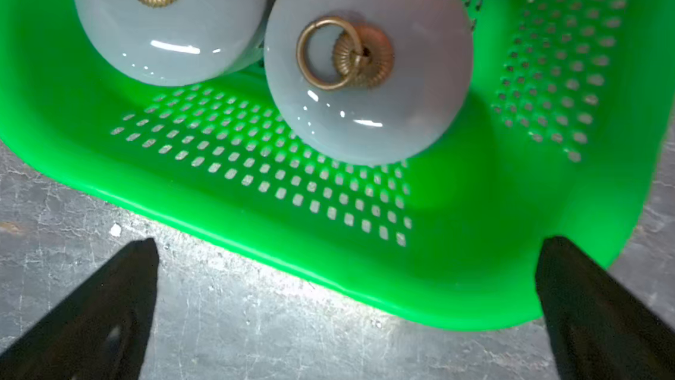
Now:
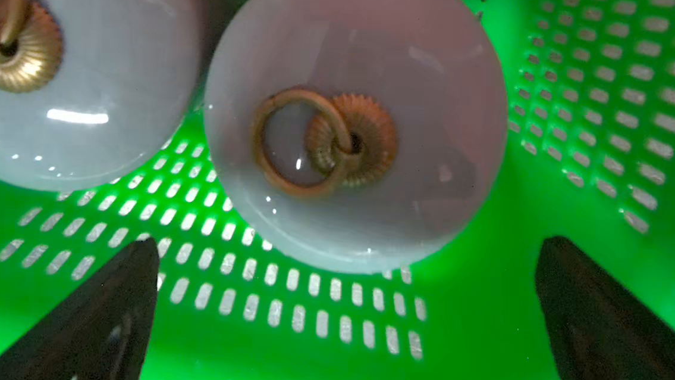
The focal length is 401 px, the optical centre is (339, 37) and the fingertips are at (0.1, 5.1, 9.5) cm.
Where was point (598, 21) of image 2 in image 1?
[553, 33]
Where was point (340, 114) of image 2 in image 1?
[357, 33]
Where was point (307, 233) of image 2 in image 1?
[325, 124]
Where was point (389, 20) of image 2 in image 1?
out of view
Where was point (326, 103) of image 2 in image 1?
[349, 26]
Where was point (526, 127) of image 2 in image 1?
[506, 107]
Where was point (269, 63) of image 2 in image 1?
[313, 3]
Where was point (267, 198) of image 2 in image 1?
[301, 95]
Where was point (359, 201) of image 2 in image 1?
[364, 99]
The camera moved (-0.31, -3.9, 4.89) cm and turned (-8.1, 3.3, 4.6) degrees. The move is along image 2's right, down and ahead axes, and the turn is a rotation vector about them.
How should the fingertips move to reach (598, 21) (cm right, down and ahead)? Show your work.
Match in image 1: (553, 33)
Lens distortion: small
Corrected for the turn = (553, 33) rotated by (8.1, -3.3, -4.6) degrees = (524, -39)
Parallax in x = 524 − 598 = -74 px
Pixels from centre = 524 − 339 = 185 px
Depth = (focal length × move right − pixels from centre × move ahead) ÷ parallax = (401 × (-0.31) − 185 × 4.89) ÷ (-74) = (-124.31 − 904.65) ÷ (-74) = -1028.96 ÷ (-74) = 13.9 cm
Right of the camera = (x − centre x) × depth ÷ focal length = (598 − 339) × 13.9 ÷ 401 = 9.0 cm
Down from the camera = (y − centre y) × depth ÷ focal length = (21 − 37) × 13.9 ÷ 401 = -0.6 cm
Offset = (right, down, depth) − fingertips = (9.0, -0.6, 13.9) − (0.1, 5.1, 9.5) = (8.9, -5.7, 4.4) cm
Between the fingers? no
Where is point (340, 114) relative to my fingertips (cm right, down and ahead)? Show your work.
Match in image 1: (357, 33)
Lens distortion: small
Corrected for the turn = (357, 33) rotated by (8.1, -3.3, -4.6) degrees = (331, -25)
Parallax in y = -25 − 114 = -139 px
Pixels from centre = -25 − 37 = -62 px
Depth = (focal length × move down − pixels from centre × move ahead) ÷ parallax = (401 × (-3.9) − (-62) × 4.89) ÷ (-139) = (-1563.9 − (-303.18)) ÷ (-139) = -1260.72 ÷ (-139) = 9.1 cm
Right of the camera = (x − centre x) × depth ÷ focal length = (340 − 339) × 9.1 ÷ 401 = 0.0 cm
Down from the camera = (y − centre y) × depth ÷ focal length = (114 − 37) × 9.1 ÷ 401 = 1.7 cm
Offset = (right, down, depth) − fingertips = (0.0, 1.7, 9.1) − (0.1, 5.1, 9.5) = (-0.1, -3.4, -0.4) cm
Between the fingers? no
